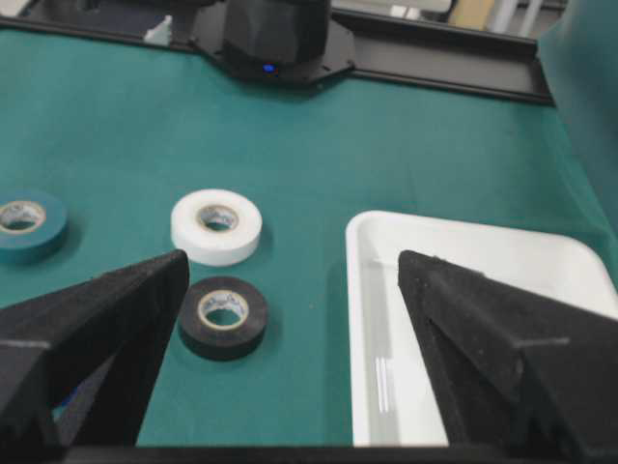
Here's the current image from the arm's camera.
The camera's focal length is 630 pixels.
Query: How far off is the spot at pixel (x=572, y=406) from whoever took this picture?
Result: 0.078 m
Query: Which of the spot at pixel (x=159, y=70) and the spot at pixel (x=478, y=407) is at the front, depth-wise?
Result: the spot at pixel (x=478, y=407)
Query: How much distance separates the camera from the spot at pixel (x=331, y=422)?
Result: 0.414 m
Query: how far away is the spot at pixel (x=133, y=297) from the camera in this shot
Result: 0.118 m
